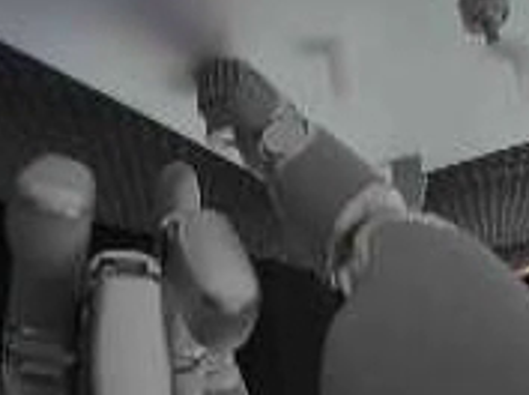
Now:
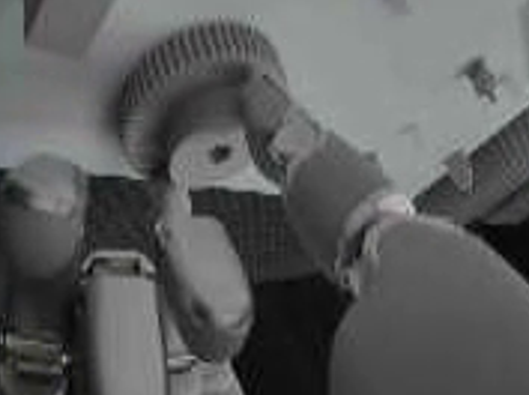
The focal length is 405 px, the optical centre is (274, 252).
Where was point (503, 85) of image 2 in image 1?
[509, 67]
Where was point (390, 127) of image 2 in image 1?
[284, 24]
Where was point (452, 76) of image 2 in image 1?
out of view
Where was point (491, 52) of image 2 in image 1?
out of view
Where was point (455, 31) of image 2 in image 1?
out of view
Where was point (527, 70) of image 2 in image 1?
out of view
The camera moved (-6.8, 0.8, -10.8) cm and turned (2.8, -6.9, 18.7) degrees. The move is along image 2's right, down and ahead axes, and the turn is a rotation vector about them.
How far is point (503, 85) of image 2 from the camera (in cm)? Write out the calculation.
Same point in image 1: (509, 67)
Lens distortion: too large to triangulate
Depth by eye ≈ 24.3 cm
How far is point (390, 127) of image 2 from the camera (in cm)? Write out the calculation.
Same point in image 1: (284, 24)
Lens distortion: too large to triangulate
Depth by eye ≈ 22.9 cm
